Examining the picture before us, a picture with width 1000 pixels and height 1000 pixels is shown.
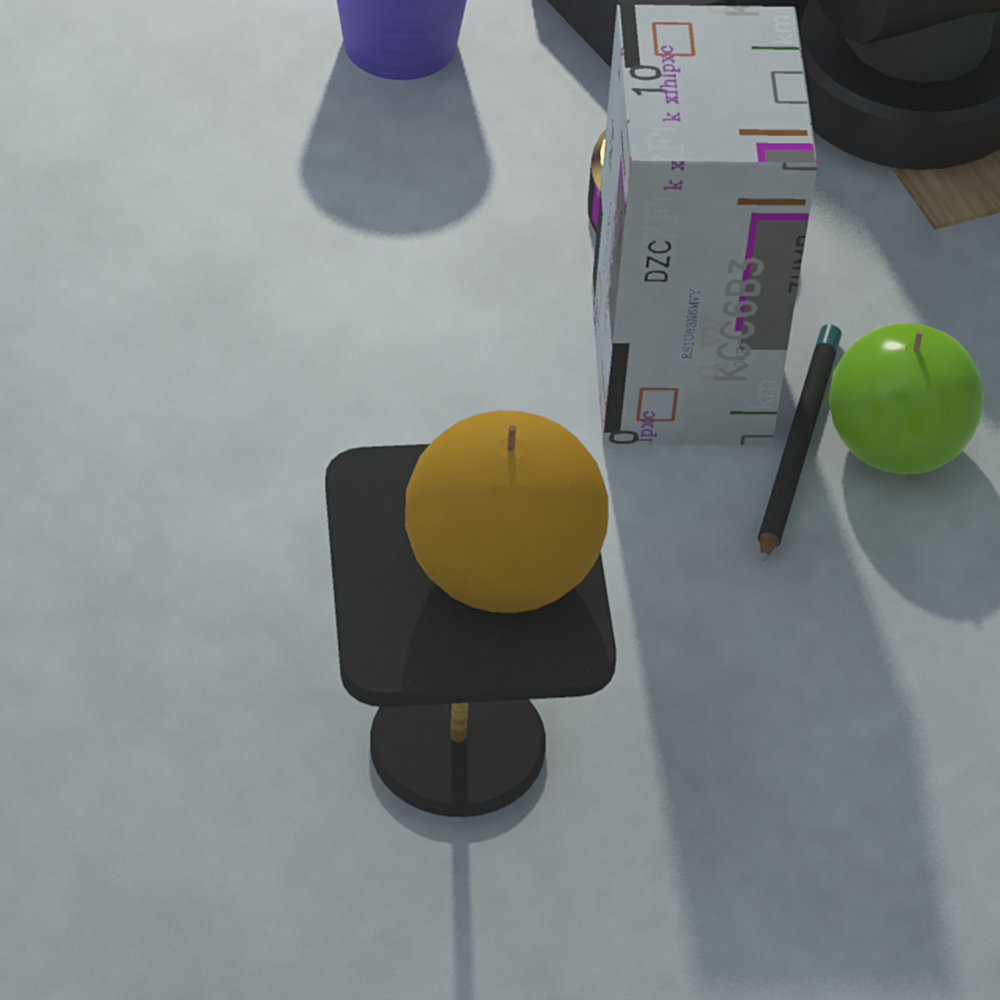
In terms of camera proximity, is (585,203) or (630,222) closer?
(630,222)

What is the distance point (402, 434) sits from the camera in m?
1.278

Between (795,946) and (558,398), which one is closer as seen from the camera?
(795,946)

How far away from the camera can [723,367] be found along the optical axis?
49.04 inches

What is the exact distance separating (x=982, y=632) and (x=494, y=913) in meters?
0.238

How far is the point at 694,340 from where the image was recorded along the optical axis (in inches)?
48.55

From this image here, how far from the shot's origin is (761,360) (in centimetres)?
124.3

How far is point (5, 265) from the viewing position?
4.373 ft

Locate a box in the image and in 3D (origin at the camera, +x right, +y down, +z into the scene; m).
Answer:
[700,223], at (0.077, -0.106, 1.184)

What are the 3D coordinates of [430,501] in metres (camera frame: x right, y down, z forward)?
(-0.023, 0.001, 1.040)

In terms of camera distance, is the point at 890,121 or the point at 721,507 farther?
the point at 890,121

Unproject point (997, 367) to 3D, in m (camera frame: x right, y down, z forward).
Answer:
(0.213, -0.057, 1.318)

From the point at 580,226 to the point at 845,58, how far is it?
0.145m

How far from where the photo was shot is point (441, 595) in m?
1.079

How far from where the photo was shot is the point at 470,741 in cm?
116.6

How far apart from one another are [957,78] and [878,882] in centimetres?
41.5

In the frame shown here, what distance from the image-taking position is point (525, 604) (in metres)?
1.050

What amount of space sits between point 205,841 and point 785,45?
382 mm
